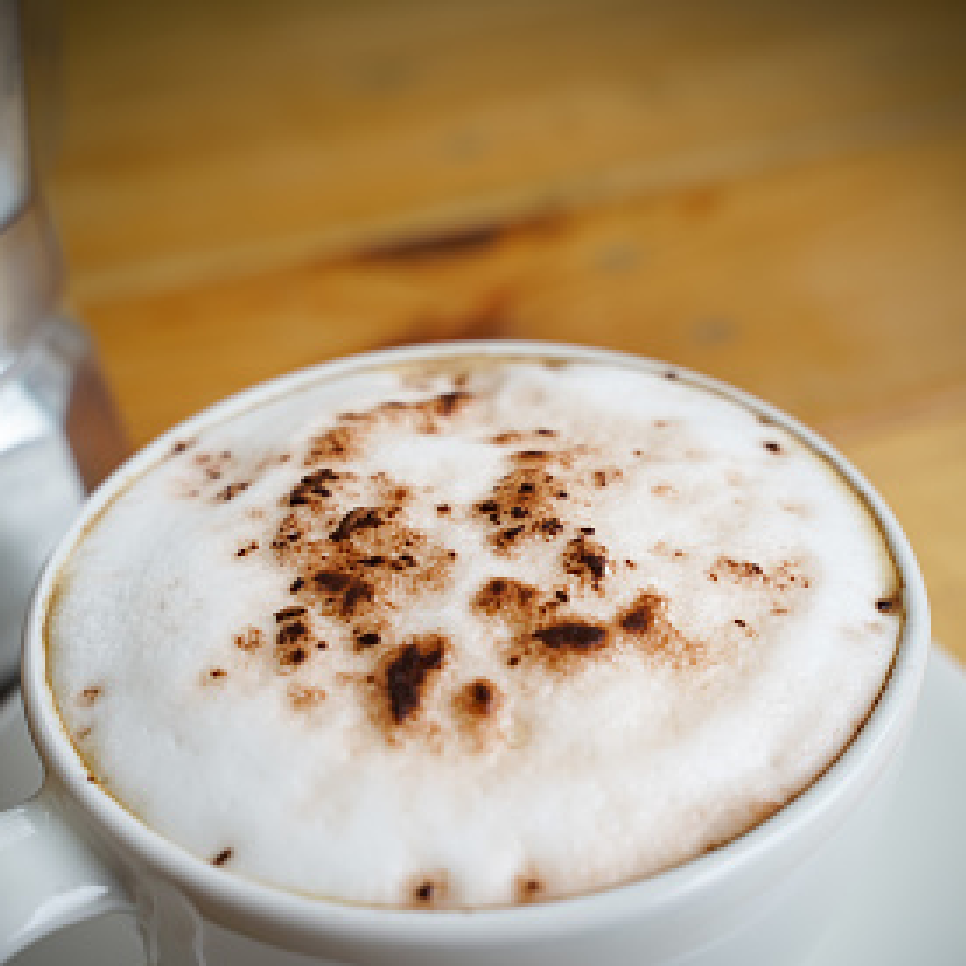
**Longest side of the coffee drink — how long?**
The longest side of the coffee drink is approximately 10.0 centimeters.

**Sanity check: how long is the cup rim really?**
The estimate for the length of the cup rim is 9.3 centimeters.

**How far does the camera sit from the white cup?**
The camera is separated from the white cup by 22.8 centimeters.

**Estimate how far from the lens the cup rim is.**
The cup rim is at a depth of 22.4 centimeters.

